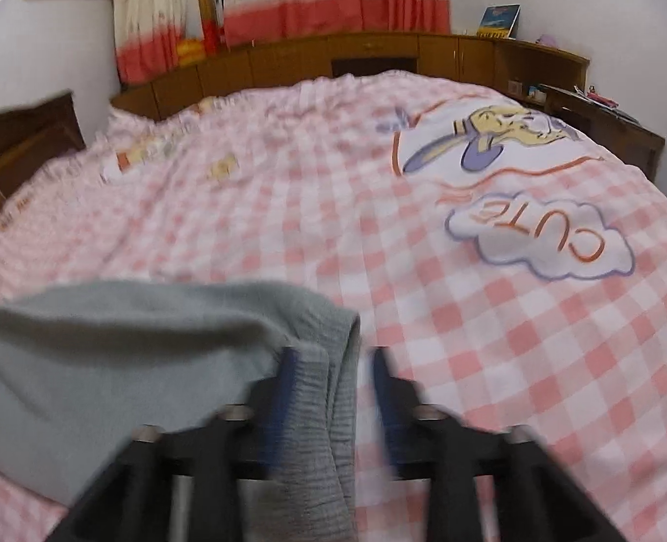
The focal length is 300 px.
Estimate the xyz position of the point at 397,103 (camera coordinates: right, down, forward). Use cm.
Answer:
(9.7, -25.6, 40.5)

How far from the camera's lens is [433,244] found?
7.88 inches

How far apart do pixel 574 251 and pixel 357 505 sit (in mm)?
195

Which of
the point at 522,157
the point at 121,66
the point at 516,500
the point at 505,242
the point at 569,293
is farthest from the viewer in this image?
the point at 121,66

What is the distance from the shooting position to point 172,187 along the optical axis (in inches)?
15.26

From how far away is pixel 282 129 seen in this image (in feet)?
1.38

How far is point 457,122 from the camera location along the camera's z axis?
1.098 ft

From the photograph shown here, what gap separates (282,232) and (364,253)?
0.08 meters

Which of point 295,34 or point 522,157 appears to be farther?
point 295,34

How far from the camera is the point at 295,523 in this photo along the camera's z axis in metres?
0.10

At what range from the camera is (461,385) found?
5.52 inches

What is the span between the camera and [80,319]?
156mm

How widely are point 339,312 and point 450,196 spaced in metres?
0.14

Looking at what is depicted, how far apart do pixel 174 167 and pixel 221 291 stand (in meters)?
0.33

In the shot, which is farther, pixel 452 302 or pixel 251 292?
pixel 251 292

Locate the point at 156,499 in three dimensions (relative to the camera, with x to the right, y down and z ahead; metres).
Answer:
(-0.043, 0.054, 0.047)

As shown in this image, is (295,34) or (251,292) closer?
(251,292)

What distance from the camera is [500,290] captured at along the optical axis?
0.16 metres

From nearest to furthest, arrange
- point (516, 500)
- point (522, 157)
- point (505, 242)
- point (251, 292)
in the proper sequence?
point (516, 500) < point (505, 242) < point (251, 292) < point (522, 157)

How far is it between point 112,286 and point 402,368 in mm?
268

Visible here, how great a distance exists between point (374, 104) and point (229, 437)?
1.554ft

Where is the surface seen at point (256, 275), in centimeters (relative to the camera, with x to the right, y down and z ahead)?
(-6.2, 0.4, 23.9)

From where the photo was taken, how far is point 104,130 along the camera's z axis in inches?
62.46
